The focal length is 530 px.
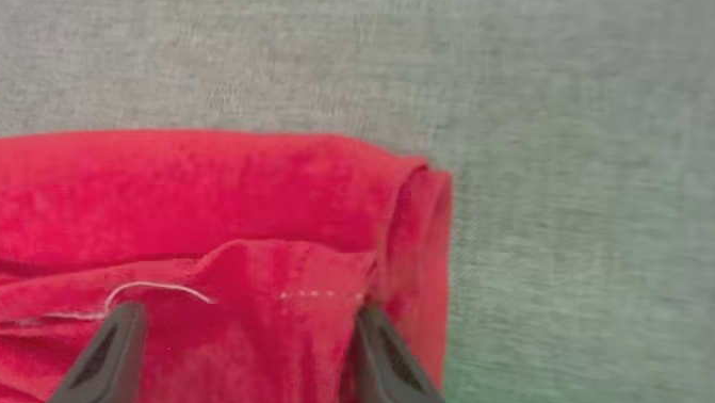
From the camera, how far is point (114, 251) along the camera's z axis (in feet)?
0.350

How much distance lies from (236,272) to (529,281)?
0.202 ft

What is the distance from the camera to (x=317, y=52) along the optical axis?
0.448 feet

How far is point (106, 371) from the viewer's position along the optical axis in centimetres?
7.4

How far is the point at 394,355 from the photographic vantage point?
9.1cm

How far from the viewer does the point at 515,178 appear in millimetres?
126

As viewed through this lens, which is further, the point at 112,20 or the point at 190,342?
the point at 112,20

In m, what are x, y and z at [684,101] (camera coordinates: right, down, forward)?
(0.069, -0.021, 0.132)

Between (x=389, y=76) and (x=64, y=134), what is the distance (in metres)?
0.078

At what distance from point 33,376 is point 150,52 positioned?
88 millimetres

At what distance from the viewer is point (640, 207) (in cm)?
12.4

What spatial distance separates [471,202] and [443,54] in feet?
0.122

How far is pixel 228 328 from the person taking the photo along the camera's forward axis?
10.0cm

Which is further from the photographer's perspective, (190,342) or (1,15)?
(1,15)

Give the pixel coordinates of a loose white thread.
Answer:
[180,288]

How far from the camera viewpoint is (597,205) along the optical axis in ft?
0.407

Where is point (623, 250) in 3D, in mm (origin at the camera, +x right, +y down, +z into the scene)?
(54, 11, 121)
